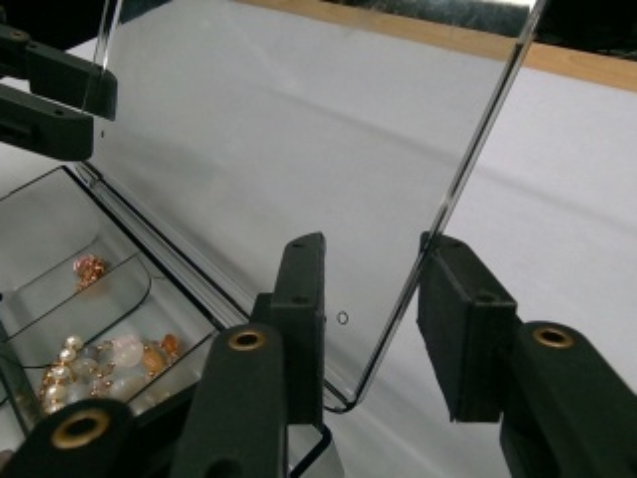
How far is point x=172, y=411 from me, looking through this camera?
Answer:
61 mm.
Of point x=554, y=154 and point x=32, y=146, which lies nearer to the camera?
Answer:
Point x=32, y=146.
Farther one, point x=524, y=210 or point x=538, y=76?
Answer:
Point x=538, y=76.
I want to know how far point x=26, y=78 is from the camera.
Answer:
204 mm.
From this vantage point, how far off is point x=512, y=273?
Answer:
174 mm.
